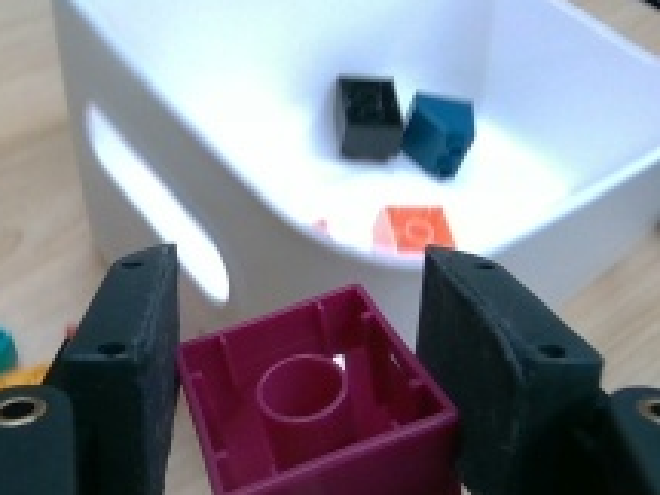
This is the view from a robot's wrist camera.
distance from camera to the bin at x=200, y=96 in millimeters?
About 315 mm from the camera.
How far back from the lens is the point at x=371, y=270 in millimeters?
That's 144 mm.
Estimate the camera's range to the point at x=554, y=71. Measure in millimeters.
The point at x=554, y=71 sits about 370 mm away.
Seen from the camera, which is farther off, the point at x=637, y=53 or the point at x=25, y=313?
The point at x=637, y=53, it's more distant.
